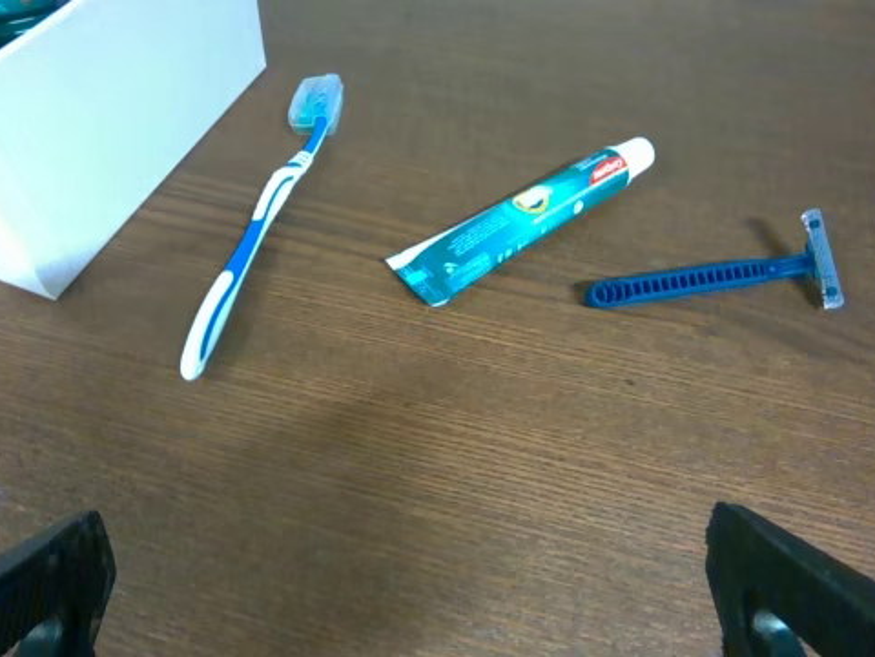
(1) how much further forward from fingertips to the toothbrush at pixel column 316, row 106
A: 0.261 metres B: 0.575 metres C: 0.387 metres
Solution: A
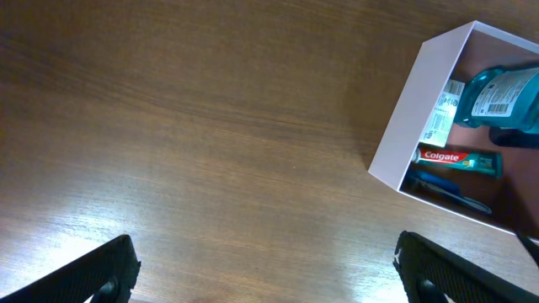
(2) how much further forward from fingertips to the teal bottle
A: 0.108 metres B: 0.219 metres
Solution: B
